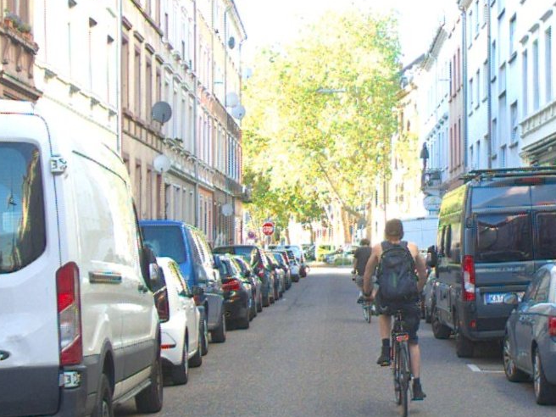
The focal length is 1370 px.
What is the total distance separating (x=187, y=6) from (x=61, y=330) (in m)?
49.2

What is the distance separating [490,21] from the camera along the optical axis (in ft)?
165

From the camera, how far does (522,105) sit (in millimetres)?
41737

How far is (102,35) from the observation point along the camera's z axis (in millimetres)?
36527

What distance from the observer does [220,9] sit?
74113mm

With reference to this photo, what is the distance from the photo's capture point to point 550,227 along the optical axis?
738 inches

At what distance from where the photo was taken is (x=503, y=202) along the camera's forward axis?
740 inches

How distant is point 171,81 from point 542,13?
57.9 feet

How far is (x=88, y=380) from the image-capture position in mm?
8909

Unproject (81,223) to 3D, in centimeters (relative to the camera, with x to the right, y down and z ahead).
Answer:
(-130, 10, 924)

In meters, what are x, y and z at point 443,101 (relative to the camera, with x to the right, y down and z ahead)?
(8.83, -5.44, 72.78)

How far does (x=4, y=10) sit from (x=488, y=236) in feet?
37.8

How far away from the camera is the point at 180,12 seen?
54.4 m

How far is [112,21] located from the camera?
124 ft

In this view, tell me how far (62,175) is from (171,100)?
42.5 meters

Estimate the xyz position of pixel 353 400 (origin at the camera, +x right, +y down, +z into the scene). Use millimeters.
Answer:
(761, 1862, 13899)
